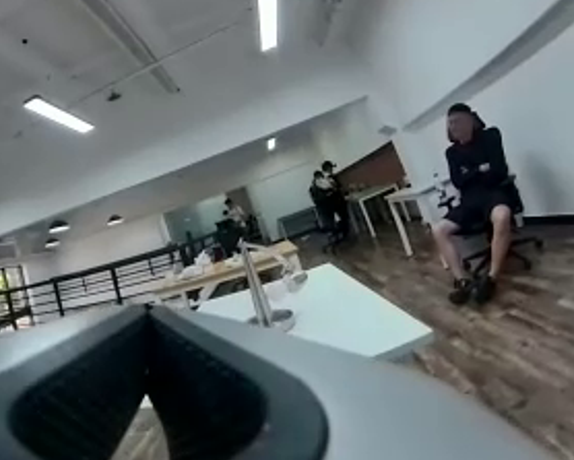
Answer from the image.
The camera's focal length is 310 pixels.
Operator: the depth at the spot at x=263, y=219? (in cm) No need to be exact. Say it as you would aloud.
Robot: six hundred nine centimetres
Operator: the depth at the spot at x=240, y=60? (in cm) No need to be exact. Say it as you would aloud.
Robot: four hundred thirty-six centimetres
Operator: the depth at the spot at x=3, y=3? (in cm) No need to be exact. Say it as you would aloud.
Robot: one hundred forty-seven centimetres
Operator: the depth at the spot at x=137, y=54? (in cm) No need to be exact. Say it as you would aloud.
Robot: three hundred eight centimetres
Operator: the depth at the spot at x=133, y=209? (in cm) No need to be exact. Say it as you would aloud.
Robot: five hundred six centimetres
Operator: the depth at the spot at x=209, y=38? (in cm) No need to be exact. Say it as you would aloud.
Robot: two hundred eighty-three centimetres
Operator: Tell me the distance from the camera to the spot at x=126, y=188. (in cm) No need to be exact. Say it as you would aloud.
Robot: four hundred forty-four centimetres
